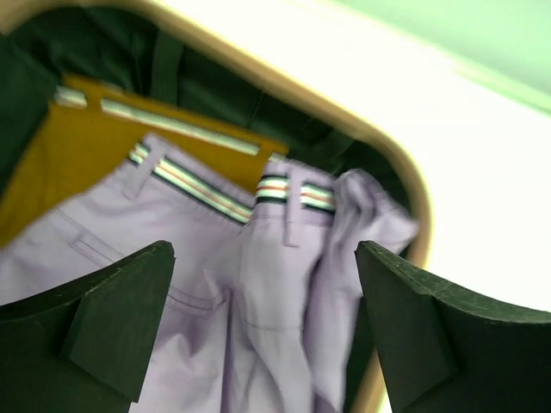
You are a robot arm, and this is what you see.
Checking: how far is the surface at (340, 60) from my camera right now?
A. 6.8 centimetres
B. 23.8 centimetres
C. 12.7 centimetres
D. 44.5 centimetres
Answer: D
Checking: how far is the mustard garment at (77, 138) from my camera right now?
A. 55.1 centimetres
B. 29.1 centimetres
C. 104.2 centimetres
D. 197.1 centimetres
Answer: B
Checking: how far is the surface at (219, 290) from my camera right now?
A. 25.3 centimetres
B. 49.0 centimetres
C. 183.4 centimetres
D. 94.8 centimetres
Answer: A
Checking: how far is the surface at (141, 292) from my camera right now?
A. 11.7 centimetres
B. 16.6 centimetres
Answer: A
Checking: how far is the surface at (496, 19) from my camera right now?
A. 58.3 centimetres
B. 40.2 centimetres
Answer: B
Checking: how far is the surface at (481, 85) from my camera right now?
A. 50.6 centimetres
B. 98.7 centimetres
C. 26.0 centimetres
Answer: A
